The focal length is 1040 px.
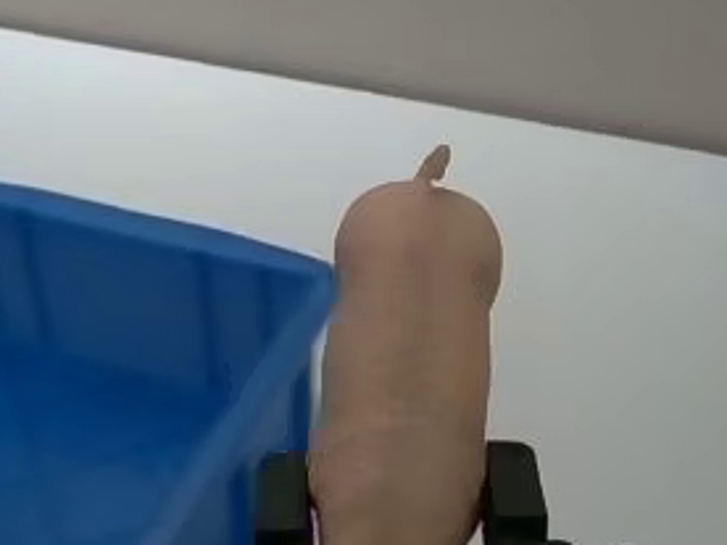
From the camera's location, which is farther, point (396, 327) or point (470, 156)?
point (470, 156)

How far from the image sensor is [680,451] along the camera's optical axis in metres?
0.391

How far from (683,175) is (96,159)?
0.307 m

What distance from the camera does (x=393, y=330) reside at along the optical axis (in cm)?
16.6

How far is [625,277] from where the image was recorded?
1.552 feet

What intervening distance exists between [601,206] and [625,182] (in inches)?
1.06

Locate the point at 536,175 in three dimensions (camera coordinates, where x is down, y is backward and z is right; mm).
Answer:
(-51, -536, 89)

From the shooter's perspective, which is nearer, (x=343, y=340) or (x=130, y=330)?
(x=343, y=340)

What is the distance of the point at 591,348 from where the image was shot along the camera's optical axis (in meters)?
0.435

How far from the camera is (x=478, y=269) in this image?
0.171 meters

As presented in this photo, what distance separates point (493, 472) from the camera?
164 millimetres

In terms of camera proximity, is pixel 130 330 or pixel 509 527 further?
pixel 130 330

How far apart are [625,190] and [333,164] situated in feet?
0.495

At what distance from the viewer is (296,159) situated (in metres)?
0.546

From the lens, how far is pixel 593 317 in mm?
452

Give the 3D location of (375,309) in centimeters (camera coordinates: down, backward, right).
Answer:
(0.6, -16.7, 0.2)

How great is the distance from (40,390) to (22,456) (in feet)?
0.106
